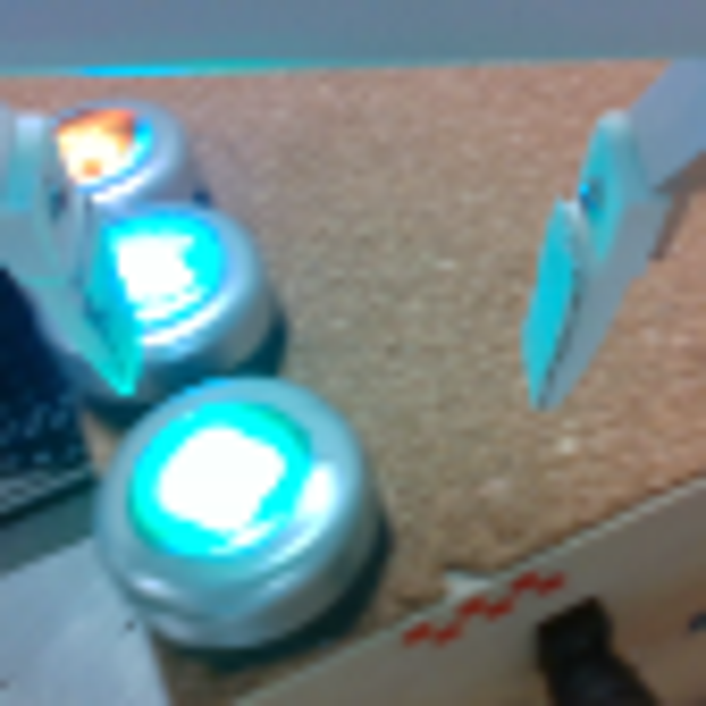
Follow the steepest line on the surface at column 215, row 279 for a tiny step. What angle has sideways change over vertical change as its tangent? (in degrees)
67
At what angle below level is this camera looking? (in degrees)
48
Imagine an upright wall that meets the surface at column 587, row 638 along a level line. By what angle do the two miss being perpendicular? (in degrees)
68
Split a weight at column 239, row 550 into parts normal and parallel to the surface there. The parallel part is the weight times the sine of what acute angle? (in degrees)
26
